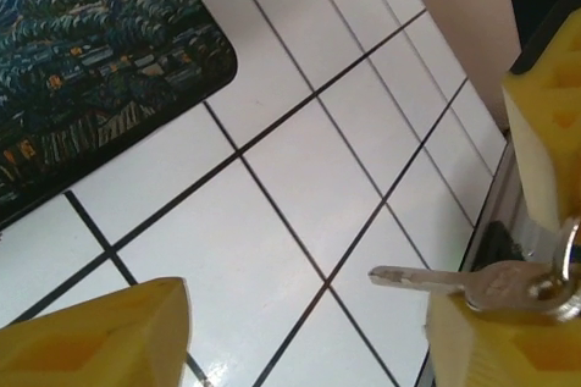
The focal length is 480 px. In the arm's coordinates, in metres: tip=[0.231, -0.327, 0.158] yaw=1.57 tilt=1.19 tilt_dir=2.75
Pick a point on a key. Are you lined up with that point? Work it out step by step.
Key: pixel (486, 287)
Spot straight below the gripper: (45, 366)
Offset right in the image ≈ 0.009 m
Offset up in the image ≈ -0.002 m
Image right, in the arm's axes = (cos(yaw), sin(yaw)) = (cos(1.57), sin(1.57)) = (0.001, 1.000)
Image up, in the arm's axes = (-sin(yaw), cos(yaw)) = (-1.000, 0.001)
Move = offset right * image right + offset up * image up = 0.009 * (0.001, 1.000) + (-0.002) * (-1.000, 0.001) = (0.002, 0.009) m
Goal = tip + move = (0.231, -0.327) + (0.002, 0.009) = (0.233, -0.318) m
Distance to move = sqrt(0.002^2 + 0.009^2) = 0.009 m
Lined up (within 0.02 m)? 0.009 < 0.02, so yes
